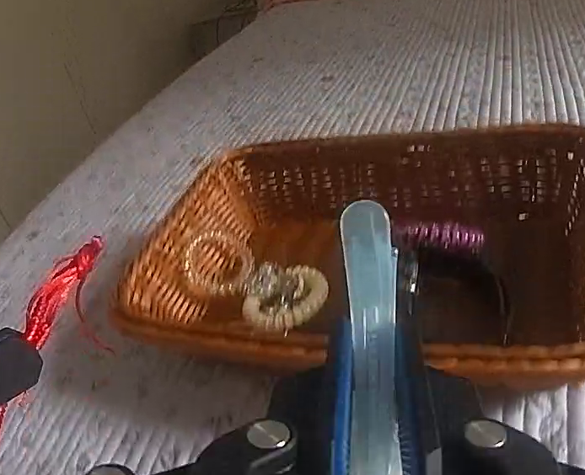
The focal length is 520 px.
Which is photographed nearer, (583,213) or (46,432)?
(583,213)

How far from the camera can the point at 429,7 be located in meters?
0.824

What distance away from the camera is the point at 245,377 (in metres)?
0.310

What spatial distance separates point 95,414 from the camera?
0.322 meters

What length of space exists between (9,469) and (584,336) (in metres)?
0.371

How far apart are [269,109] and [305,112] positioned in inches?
2.48

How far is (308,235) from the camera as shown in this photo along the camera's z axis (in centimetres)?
38.3

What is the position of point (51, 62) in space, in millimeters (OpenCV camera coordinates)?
(-714, -486, 1335)

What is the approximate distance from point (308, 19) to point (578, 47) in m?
0.560

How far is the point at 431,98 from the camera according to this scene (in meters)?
0.532

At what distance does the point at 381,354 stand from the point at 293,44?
817 millimetres

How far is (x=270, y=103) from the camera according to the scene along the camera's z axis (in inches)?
25.46

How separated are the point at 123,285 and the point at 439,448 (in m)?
0.269

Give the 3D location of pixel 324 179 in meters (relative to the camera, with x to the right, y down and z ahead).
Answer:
(0.024, -0.043, 0.385)

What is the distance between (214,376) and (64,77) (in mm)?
1357

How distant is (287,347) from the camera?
238 millimetres

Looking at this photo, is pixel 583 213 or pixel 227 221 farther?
pixel 227 221

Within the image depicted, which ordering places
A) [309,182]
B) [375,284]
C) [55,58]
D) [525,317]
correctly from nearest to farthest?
[375,284] → [525,317] → [309,182] → [55,58]

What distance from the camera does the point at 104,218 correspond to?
1.756 feet

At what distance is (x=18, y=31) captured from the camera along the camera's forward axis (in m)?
1.214

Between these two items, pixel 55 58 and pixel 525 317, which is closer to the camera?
pixel 525 317

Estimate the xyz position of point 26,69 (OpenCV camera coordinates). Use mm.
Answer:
(-757, -446, 1260)

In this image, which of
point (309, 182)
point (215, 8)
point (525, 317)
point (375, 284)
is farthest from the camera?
point (215, 8)
